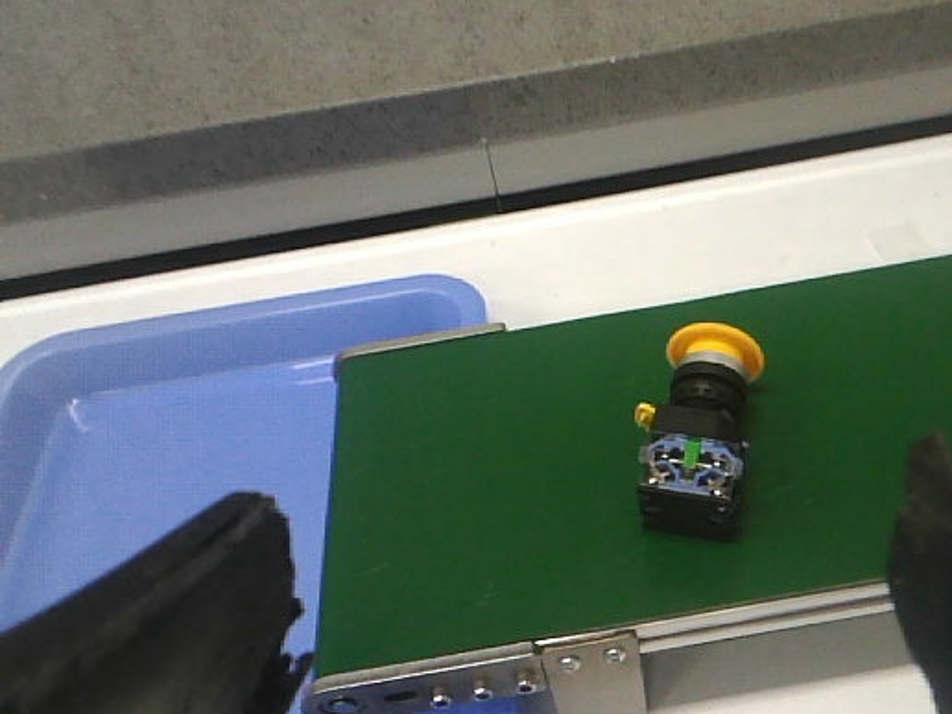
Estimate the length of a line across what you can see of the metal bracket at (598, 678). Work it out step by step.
Actual span ≈ 3.3 cm
Opposite edges: (550, 687), (641, 672)
Span in pixels = √((641 - 550)² + (687 - 672)²) = 92 px
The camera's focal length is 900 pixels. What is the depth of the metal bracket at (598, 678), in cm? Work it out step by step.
Depth = focal length × actual span / span in pixels = 900 × 3.3 / 92 = 32.3 cm
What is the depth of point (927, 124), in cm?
57.9
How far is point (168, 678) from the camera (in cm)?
8.0
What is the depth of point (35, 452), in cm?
47.5
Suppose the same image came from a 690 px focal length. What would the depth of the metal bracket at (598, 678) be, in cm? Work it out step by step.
Depth = focal length × actual span / span in pixels = 690 × 3.3 / 92 = 24.8 cm
